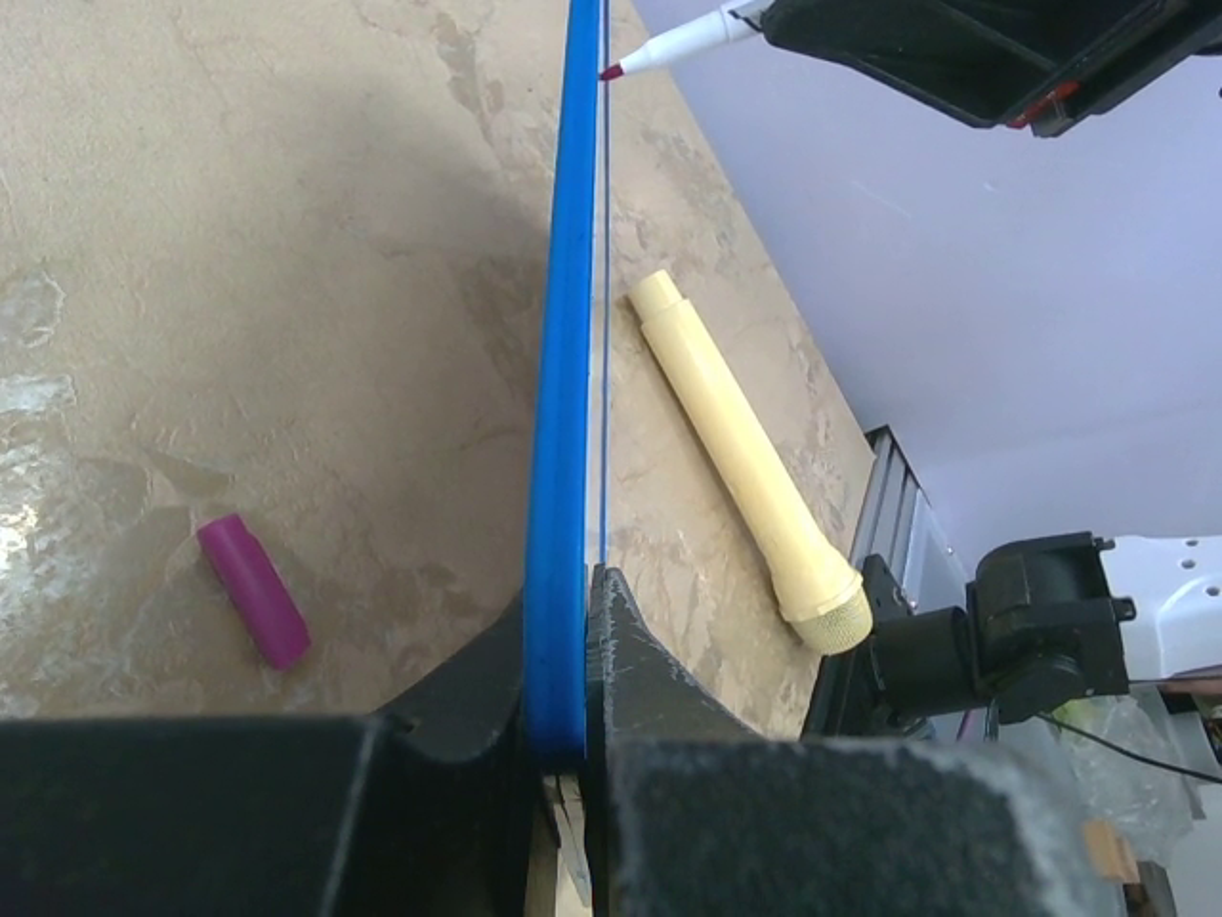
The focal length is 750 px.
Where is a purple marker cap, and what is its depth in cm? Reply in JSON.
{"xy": [254, 591], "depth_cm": 19.1}
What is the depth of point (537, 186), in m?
0.379
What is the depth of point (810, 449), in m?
0.557
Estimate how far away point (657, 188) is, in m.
0.502
